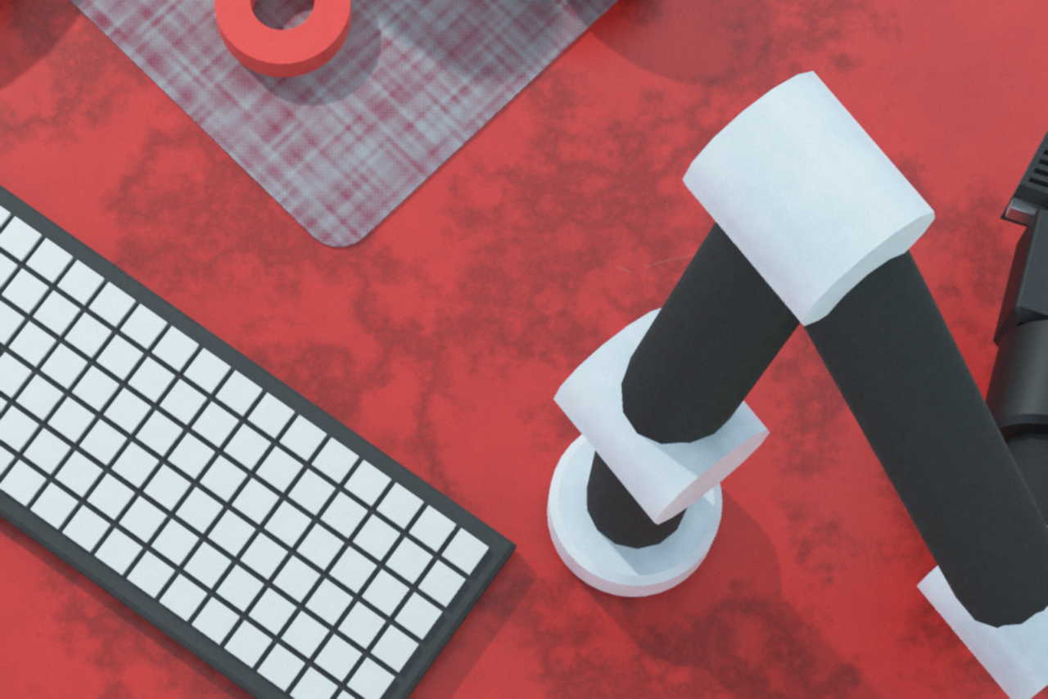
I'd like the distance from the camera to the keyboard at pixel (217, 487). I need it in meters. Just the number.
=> 1.43
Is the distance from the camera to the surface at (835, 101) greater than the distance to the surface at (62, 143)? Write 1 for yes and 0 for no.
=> 0
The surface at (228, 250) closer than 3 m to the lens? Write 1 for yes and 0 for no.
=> 1
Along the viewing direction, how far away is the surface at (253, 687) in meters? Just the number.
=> 1.41
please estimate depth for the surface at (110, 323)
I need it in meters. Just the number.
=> 1.45
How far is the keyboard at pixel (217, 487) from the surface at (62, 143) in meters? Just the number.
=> 0.20
